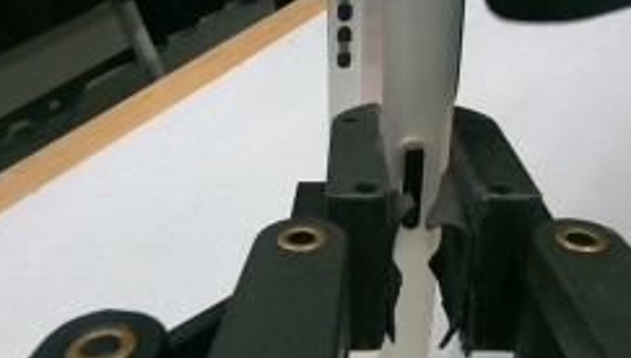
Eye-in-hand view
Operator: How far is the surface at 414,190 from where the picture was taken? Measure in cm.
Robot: 9.8 centimetres.
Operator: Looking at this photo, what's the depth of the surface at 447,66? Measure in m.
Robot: 0.089 metres.
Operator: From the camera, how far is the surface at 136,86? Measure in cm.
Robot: 207.9 centimetres.
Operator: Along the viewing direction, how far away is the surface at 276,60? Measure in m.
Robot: 0.503 metres.
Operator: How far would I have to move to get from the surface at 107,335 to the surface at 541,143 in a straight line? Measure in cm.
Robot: 31.2 centimetres.
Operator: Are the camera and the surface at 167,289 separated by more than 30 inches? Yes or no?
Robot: No.
